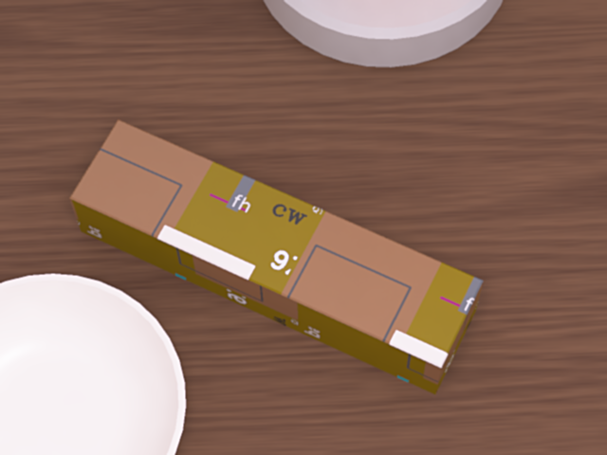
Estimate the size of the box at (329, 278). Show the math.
True size ≈ 19.3 cm
Edge pixels: (88, 167), (462, 339)
Apparent size = √((462 − 88)² + (339 − 167)²) = 412 px
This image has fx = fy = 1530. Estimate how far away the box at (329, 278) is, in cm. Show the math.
Distance = focal length × true size / apparent size = 1530 × 19.3 / 412 = 71.7 cm
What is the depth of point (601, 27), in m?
0.800
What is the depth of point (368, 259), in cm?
70.3
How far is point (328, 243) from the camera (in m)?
0.707
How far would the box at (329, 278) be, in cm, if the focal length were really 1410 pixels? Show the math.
Distance = focal length × true size / apparent size = 1410 × 19.3 / 412 = 66.1 cm
